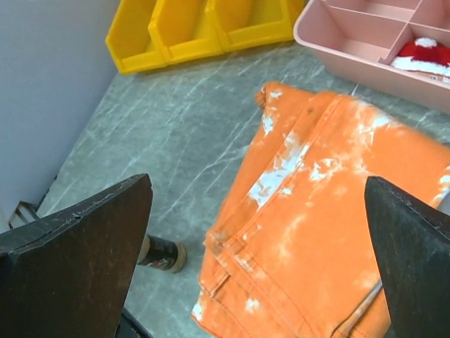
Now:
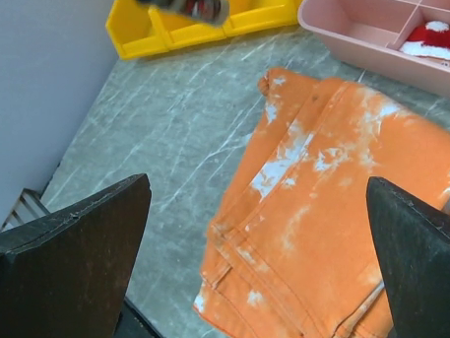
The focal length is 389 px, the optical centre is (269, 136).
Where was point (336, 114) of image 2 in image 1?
[330, 126]
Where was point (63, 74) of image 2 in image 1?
[62, 88]
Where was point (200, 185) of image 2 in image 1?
[197, 196]
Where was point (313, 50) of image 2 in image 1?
[308, 65]
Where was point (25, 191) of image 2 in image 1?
[21, 204]
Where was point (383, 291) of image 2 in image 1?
[379, 293]
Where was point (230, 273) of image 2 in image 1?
[228, 281]
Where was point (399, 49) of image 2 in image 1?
[390, 64]
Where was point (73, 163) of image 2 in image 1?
[70, 175]
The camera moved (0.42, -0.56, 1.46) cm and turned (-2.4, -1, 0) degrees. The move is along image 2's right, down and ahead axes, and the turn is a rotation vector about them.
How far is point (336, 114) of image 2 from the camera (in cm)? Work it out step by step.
Same point in image 1: (330, 126)
Lens distortion: small
With the camera's turn undone = (330, 126) rotated by (2.4, 1, 0) degrees = (337, 110)
Shift in y = 110 - 114 = -4 px, too small to triangulate
Depth ~ 40.4 cm
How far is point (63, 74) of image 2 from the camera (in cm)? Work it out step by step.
Same point in image 1: (62, 88)
Lens distortion: small
With the camera's turn undone = (62, 88) rotated by (2.4, 1, 0) degrees = (69, 72)
Shift in x = 69 - 63 = 6 px, too small to triangulate
Depth ~ 73.7 cm
